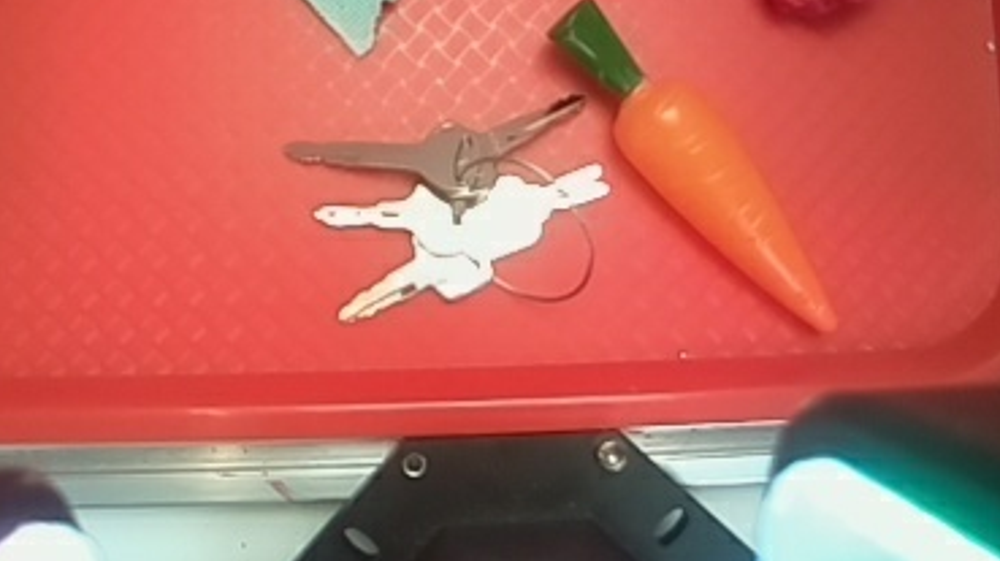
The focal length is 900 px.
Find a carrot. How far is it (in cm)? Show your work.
Pixel: (673, 136)
Edges: (558, 23), (823, 288)
Size in the image = √((823 − 558)² + (288 − 23)²) = 375 px
True size ≈ 11.3 cm
Distance from the camera = focal length × true size / size in the image = 900 × 11.3 / 375 = 27.1 cm
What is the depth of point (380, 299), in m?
0.279
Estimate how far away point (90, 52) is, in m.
0.282
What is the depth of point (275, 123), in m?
0.282
